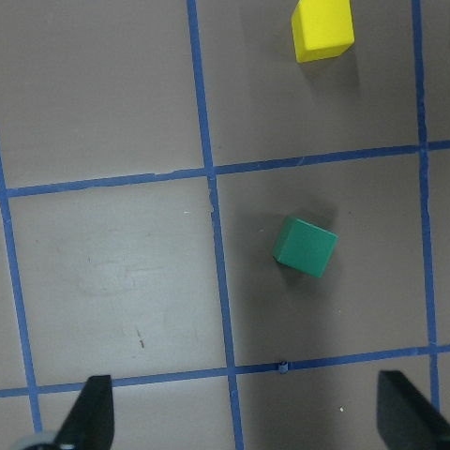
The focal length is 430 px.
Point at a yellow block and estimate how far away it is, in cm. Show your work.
Pixel: (321, 22)
Edges: (292, 32), (352, 24)
Size in pixels = √((352 - 292)² + (32 - 24)²) = 61 px
Real size ≈ 6.0 cm
Depth = focal length · real size / size in pixels = 430 · 6.0 / 61 = 42.3 cm
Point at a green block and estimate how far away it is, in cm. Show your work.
Pixel: (304, 246)
Edges: (279, 236), (329, 256)
Size in pixels = √((329 - 279)² + (256 - 236)²) = 54 px
Real size ≈ 5.7 cm
Depth = focal length · real size / size in pixels = 430 · 5.7 / 54 = 45.4 cm
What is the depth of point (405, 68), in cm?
47.8
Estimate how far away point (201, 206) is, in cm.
49.6
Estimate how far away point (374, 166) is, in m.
0.49
